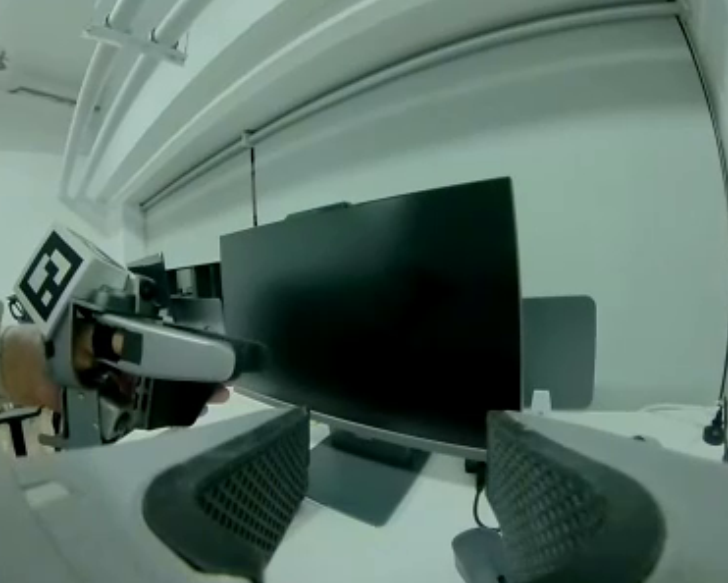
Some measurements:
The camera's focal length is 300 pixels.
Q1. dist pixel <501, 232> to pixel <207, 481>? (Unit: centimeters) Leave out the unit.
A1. 30.2

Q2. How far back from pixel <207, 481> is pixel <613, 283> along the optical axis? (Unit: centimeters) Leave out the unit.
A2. 56.5

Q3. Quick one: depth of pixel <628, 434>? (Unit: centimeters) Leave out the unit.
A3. 38.7

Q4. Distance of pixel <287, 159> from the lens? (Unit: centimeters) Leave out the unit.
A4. 122.4

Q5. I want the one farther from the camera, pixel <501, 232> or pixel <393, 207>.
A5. pixel <393, 207>

